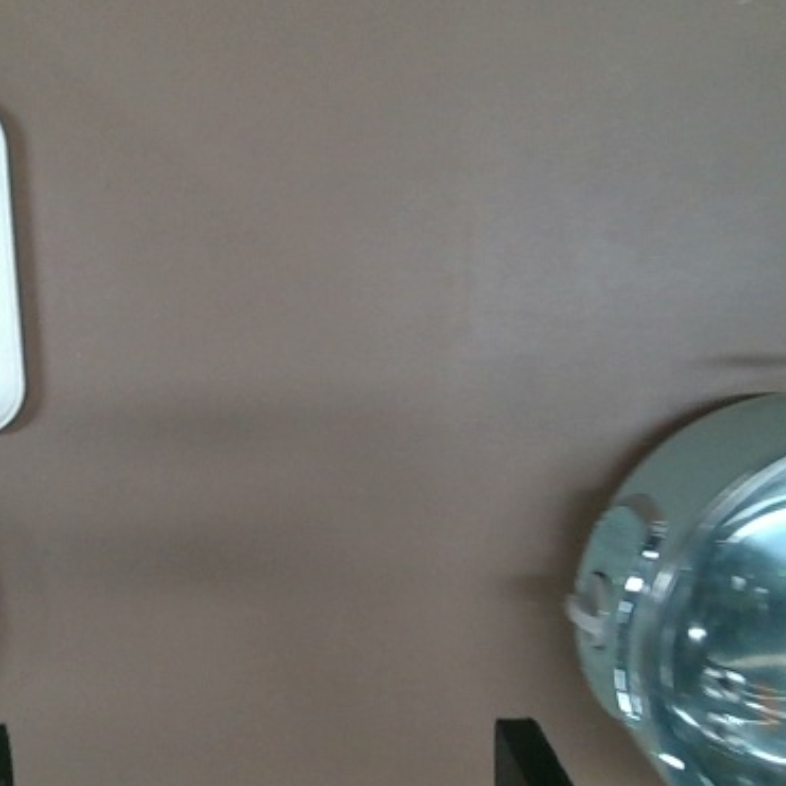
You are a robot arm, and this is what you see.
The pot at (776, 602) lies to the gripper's right.
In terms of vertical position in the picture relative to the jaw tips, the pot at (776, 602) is further up.
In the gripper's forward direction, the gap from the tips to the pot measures 289 mm.
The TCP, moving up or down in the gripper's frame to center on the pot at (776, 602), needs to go 68 mm down.
